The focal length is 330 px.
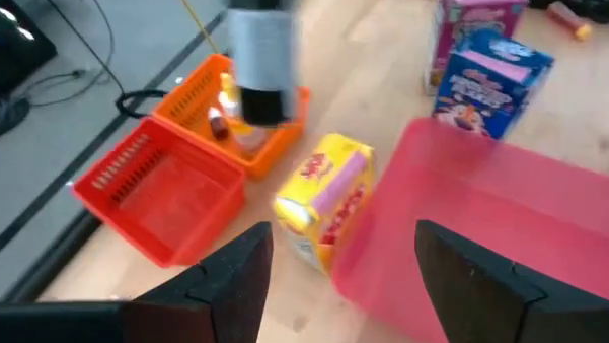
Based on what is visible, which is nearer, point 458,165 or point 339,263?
point 339,263

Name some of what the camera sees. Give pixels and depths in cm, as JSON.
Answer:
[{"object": "yellow box", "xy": [324, 197], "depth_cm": 21.5}]

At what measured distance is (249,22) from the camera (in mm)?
151

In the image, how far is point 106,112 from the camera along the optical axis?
1661 millimetres

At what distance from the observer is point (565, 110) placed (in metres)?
0.373

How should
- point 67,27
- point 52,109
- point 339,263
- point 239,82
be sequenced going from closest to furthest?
1. point 239,82
2. point 339,263
3. point 52,109
4. point 67,27

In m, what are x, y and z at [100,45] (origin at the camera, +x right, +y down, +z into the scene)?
(-1.206, -0.748, 1.963)

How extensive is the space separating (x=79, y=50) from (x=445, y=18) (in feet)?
7.460

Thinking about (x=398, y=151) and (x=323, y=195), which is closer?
(x=323, y=195)

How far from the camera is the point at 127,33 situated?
198.4 centimetres

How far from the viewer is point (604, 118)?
1.184 ft

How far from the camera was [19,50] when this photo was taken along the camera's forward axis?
1837mm

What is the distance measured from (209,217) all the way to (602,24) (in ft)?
1.857

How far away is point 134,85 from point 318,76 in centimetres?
160.8

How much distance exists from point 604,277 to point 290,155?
12.61 inches

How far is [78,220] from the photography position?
35.6cm

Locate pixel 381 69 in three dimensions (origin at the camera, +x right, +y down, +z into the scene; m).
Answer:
(0.104, -0.138, 0.442)

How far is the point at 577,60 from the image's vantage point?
0.411 metres
